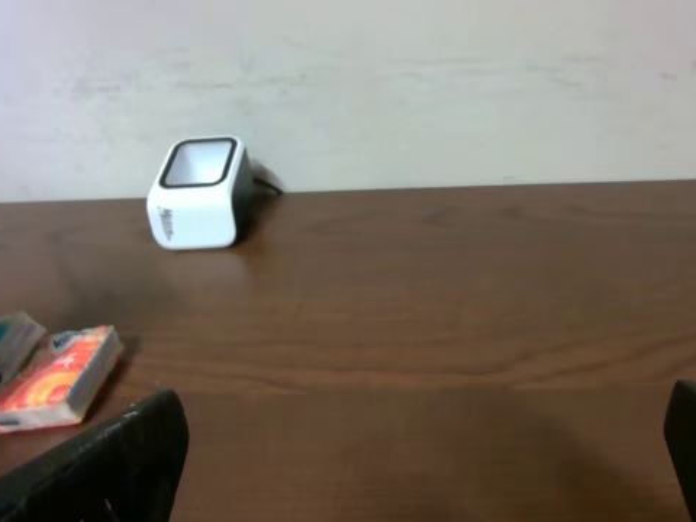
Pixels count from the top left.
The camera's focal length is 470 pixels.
Prompt: Given the gripper's current pointing direction, how far ahead of the fingertips is the white barcode scanner located at column 200, row 193?
(A) 0.189 m
(B) 0.384 m
Response: (B) 0.384 m

Prompt: Given the gripper's current pointing direction, how far ahead of the fingertips is the orange-red packet located at column 47, row 398?
(A) 0.089 m
(B) 0.466 m
(C) 0.268 m
(D) 0.154 m
Response: (D) 0.154 m

Prompt: With respect to the gripper, is the white barcode scanner located at column 200, row 193 located on the left or on the right?
(A) right
(B) left
Response: (B) left

